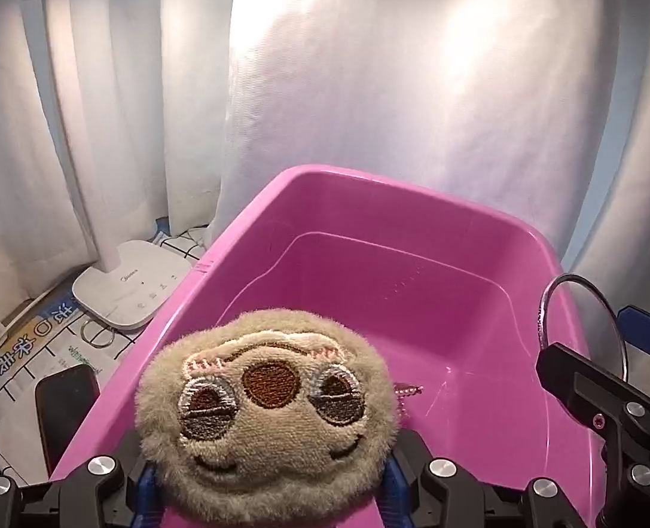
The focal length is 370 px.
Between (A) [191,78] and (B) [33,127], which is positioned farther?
(A) [191,78]

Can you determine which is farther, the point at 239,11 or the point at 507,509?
the point at 239,11

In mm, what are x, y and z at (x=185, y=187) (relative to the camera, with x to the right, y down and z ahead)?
(-188, -109, 475)

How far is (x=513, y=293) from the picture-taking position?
30.9 cm

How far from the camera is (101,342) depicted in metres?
0.365

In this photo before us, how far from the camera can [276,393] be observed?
0.084m

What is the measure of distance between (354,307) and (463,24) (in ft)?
0.989

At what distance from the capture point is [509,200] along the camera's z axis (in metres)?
0.297

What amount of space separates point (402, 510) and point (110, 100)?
0.475 metres

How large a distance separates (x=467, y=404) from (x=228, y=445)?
31.7 cm

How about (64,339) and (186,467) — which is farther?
(64,339)

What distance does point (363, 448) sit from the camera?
0.274 feet

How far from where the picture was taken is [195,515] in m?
0.069

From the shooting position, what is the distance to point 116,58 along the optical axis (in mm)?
359

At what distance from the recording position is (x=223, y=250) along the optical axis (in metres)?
0.219

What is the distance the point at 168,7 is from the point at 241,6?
5.49 inches

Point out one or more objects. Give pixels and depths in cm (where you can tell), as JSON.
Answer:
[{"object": "pink tub", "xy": [393, 203], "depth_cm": 32.4}, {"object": "metal ring", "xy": [97, 332]}, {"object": "white desk lamp", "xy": [130, 289], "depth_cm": 41.8}, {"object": "dark phone", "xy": [64, 412], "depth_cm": 28.4}]

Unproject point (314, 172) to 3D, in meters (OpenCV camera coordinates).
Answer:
(-0.008, -0.081, 0.319)
